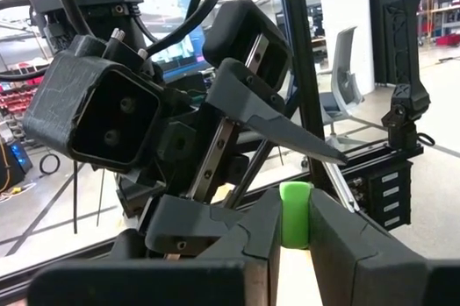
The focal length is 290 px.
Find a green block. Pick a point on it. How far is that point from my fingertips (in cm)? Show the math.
Where the fingertips would meet: pixel (293, 200), depth ~ 11.0 cm
Green block: pixel (294, 190), depth ~ 9.9 cm
Ahead = object depth - fingertip depth = 9.9 - 11.0 = -1.1 cm
Right of the fingertips ~ -0.1 cm
Down from the fingertips ~ -0.5 cm
Straight-line distance = sqrt(ahead**2 + right**2 + down**2) = sqrt((-1.1)**2 + (-0.1)**2 + (-0.5)**2) = 1.2 cm
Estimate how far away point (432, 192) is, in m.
1.913
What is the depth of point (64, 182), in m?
3.439
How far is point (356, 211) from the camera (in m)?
0.536
